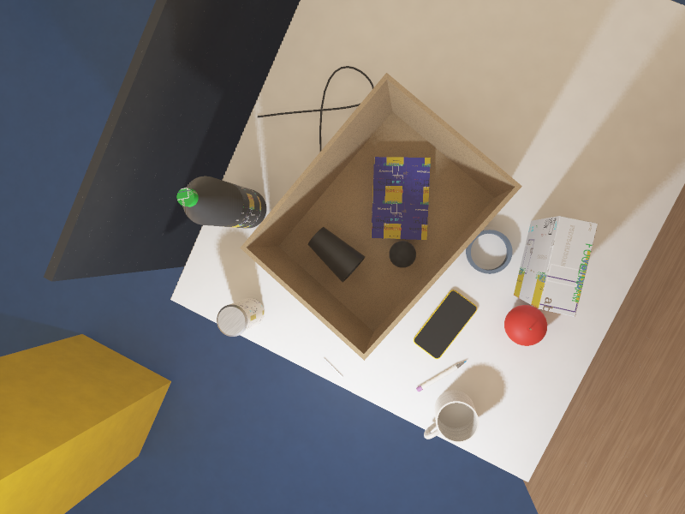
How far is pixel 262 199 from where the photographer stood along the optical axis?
1.112 meters

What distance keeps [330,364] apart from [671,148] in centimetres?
82.7

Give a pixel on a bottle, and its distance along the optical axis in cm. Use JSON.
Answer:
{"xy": [222, 204], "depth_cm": 88.6}

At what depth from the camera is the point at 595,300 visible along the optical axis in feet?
3.393

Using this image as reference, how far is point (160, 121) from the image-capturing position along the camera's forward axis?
1.091m

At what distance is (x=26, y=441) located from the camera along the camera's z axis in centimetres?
143.2

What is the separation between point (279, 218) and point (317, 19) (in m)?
0.472

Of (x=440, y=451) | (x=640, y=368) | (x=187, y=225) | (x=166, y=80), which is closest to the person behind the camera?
(x=640, y=368)

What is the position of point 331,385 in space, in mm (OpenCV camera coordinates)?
(-44, 526, 2057)

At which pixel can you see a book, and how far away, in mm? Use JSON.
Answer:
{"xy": [401, 198], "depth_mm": 1059}

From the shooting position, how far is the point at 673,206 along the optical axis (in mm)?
1006

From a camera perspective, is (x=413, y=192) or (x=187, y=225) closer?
(x=413, y=192)

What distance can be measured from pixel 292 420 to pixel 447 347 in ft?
3.945

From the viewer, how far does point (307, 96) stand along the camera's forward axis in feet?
3.628

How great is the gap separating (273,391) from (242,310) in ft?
3.836

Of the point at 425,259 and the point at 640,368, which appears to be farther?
the point at 425,259

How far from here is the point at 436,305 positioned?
3.545 ft

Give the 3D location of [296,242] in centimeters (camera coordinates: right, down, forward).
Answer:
(-10.2, -3.1, 111.7)

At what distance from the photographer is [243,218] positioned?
100.5cm
